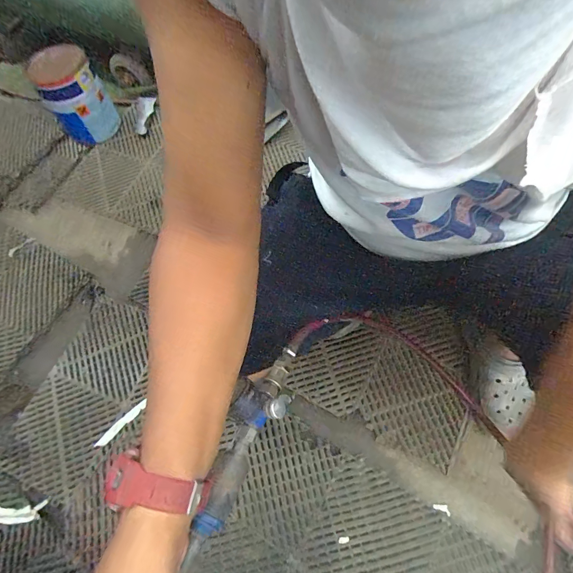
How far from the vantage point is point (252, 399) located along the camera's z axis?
0.349 metres

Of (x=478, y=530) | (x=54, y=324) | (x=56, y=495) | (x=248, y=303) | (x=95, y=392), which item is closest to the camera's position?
(x=248, y=303)

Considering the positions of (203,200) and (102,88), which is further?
(102,88)

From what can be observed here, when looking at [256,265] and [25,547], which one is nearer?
[256,265]

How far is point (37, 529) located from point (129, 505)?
60.6 centimetres

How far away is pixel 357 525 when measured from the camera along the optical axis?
2.065ft

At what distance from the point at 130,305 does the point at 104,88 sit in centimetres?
68.6

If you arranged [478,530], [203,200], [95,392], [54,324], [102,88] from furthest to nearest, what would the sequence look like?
[102,88], [54,324], [95,392], [478,530], [203,200]

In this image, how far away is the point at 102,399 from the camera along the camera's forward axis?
768 mm

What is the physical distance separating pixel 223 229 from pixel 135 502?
216 millimetres

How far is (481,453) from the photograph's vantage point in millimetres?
669

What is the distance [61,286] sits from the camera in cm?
90.8

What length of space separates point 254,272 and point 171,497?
194 mm

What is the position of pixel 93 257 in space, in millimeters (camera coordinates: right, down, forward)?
(-518, -77, 956)

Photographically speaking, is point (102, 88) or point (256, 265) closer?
point (256, 265)

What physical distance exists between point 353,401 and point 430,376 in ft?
0.559

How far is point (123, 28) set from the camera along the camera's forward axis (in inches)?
44.07

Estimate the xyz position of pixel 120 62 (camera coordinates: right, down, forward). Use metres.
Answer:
(-0.514, -0.697, 1.102)

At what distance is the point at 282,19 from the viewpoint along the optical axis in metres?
0.204

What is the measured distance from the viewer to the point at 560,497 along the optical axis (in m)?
0.409

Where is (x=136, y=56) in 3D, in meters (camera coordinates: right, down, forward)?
(-0.486, -0.747, 1.149)

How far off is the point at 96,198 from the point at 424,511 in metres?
1.129

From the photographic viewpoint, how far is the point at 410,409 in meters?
0.707
